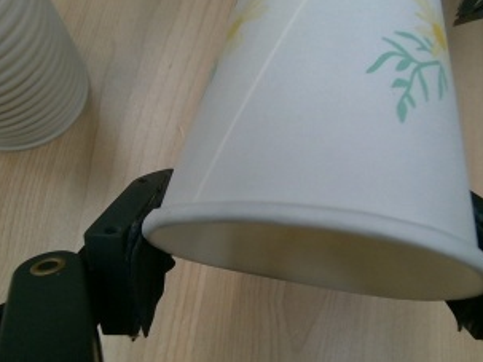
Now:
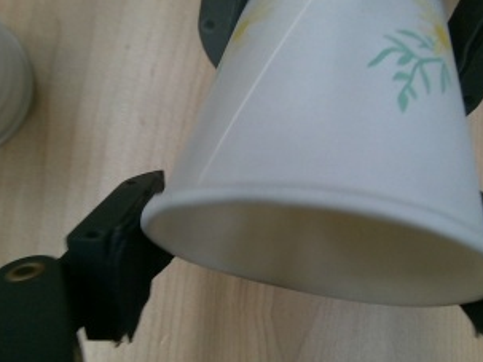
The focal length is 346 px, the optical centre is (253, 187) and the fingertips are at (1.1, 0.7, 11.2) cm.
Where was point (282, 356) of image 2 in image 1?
[291, 341]
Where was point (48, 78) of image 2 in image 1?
[101, 88]
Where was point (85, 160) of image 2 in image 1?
[127, 156]
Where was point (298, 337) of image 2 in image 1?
[306, 325]
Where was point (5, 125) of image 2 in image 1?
[61, 121]
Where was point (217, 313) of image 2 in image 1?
[234, 298]
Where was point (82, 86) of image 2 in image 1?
[129, 97]
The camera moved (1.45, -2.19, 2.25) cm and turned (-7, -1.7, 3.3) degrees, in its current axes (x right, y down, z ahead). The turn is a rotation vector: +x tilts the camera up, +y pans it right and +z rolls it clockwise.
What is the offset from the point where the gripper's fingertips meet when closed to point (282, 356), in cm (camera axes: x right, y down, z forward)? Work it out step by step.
In image 1: (291, 341)
Lens distortion: small
With the camera's turn undone = (291, 341) rotated by (7, 1.7, -3.3) degrees = (307, 291)
Parallax in y = 291 - 356 = -65 px
Pixels from centre = 291 - 187 = 104 px
Depth = (focal length * move down - pixels from centre * move ahead) / parallax = (346 * (-2.19) - 104 * 2.25) / (-65) = (-757.74 - 234) / (-65) = -991.74 / (-65) = 15.3 cm
Right of the camera = (x - centre x) * depth / focal length = (282 - 253) * 15.3 / 346 = 1.3 cm
Down from the camera = (y - centre y) * depth / focal length = (356 - 187) * 15.3 / 346 = 7.5 cm
Offset = (right, down, depth) - fingertips = (1.3, 7.5, 15.3) - (1.1, 0.7, 11.2) = (0.2, 6.8, 4.1) cm
Would closing now pinch that exact spot? no
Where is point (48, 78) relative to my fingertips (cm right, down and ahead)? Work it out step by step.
In image 1: (101, 88)
Lens distortion: small
With the camera's turn undone = (101, 88) rotated by (7, 1.7, -3.3) degrees = (100, 51)
Parallax in x = 100 - 48 = 52 px
Pixels from centre = 100 - 253 = -153 px
Depth = (focal length * move right - pixels from centre * move ahead) / parallax = (346 * 1.45 - (-153) * 2.25) / 52 = (501.7 - (-344.25)) / 52 = 845.95 / 52 = 16.3 cm
Right of the camera = (x - centre x) * depth / focal length = (48 - 253) * 16.3 / 346 = -9.7 cm
Down from the camera = (y - centre y) * depth / focal length = (78 - 187) * 16.3 / 346 = -5.1 cm
Offset = (right, down, depth) - fingertips = (-9.7, -5.1, 16.3) - (1.1, 0.7, 11.2) = (-10.8, -5.8, 5.1) cm
Would closing now pinch that exact spot? no
